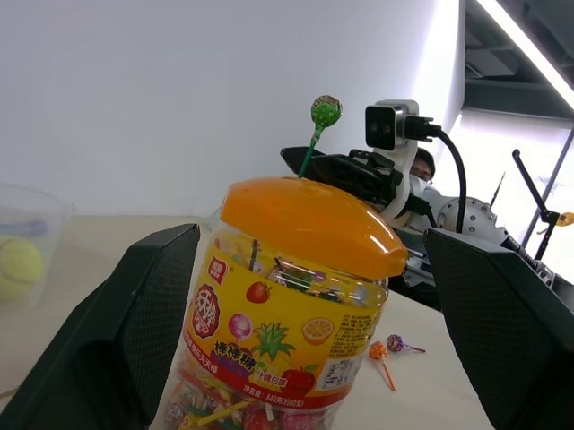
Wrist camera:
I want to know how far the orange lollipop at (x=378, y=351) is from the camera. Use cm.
About 49.6 cm

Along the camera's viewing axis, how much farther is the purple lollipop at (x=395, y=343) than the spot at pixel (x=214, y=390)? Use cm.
About 34.7 cm

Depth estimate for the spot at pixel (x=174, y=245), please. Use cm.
About 8.2 cm

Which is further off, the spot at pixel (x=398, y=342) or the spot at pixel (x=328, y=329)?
The spot at pixel (x=398, y=342)

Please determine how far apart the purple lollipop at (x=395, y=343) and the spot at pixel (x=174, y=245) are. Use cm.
About 53.7 cm

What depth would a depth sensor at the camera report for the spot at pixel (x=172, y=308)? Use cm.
About 8.0 cm

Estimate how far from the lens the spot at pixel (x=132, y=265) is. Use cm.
About 6.9 cm

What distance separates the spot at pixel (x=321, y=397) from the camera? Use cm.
About 19.9 cm

